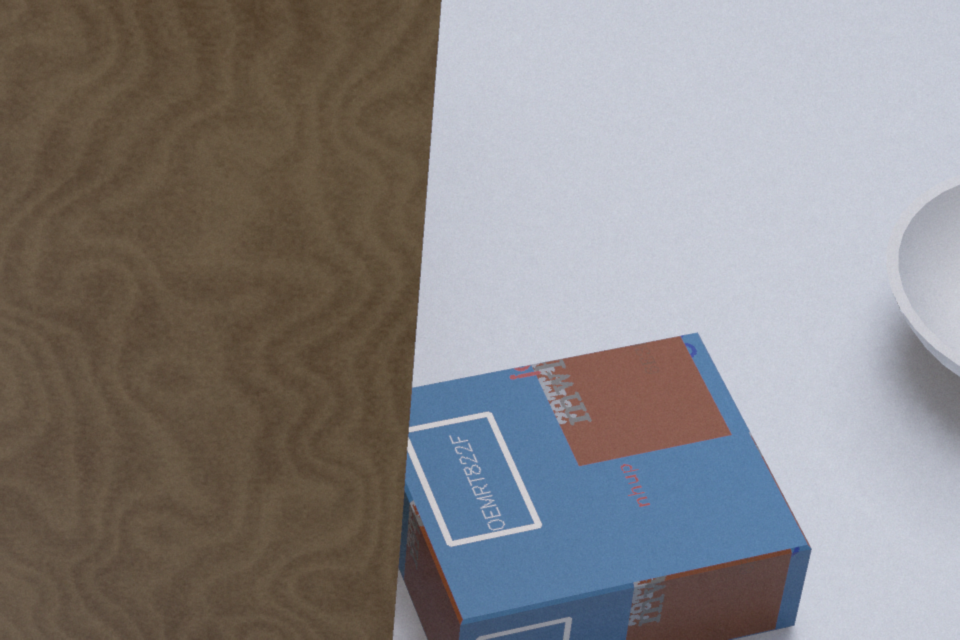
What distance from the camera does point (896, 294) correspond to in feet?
2.43

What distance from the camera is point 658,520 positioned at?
67.3 cm

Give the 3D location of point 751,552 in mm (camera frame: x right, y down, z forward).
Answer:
(61, 52, 668)

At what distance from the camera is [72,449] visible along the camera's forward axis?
0.41 meters

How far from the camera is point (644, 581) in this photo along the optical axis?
661 millimetres

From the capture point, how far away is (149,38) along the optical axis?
356 mm

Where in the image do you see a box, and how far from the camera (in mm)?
(595,504), 675 mm

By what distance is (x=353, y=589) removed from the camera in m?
0.43

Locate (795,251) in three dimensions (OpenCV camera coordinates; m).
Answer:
(0.082, -0.018, 0.781)

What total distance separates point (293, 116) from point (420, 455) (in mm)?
322

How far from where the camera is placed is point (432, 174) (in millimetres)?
792

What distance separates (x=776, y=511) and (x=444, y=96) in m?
0.19

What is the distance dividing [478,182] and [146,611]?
371 millimetres

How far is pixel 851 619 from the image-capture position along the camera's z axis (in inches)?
27.34

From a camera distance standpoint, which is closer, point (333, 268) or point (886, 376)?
point (333, 268)

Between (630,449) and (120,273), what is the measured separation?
1.041 ft

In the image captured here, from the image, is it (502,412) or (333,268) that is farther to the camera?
(502,412)

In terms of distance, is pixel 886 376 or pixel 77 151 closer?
pixel 77 151
